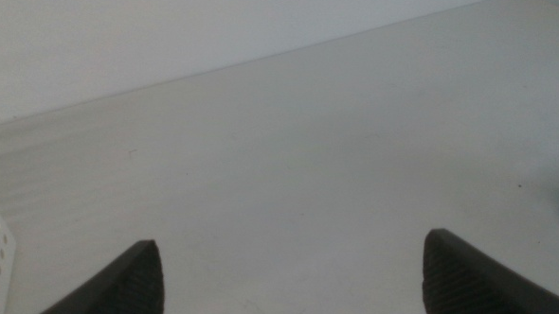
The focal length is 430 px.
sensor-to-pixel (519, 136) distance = 0.489 m
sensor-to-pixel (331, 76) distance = 0.600 m
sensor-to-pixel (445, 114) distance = 0.525 m
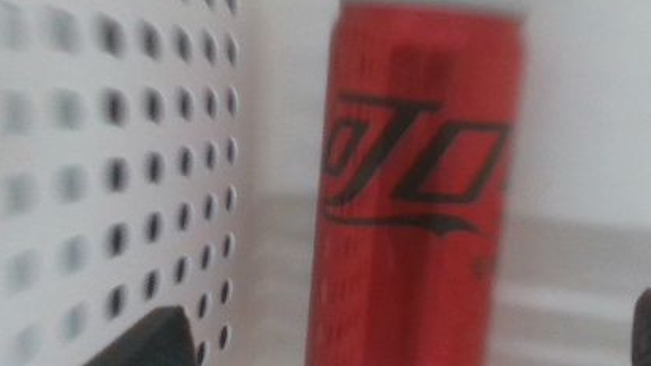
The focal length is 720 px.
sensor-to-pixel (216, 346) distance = 0.241 m
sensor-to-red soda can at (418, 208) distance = 0.185 m
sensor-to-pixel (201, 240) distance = 0.223 m
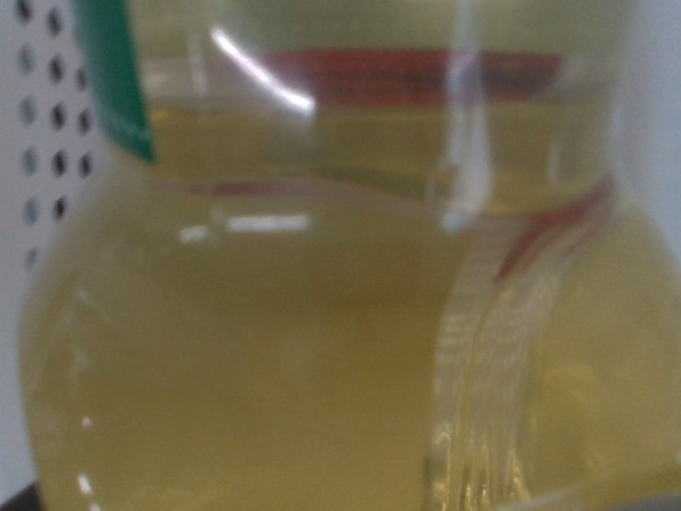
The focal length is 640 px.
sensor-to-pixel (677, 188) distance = 0.297 m
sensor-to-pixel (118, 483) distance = 0.082 m
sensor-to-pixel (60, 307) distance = 0.271 m
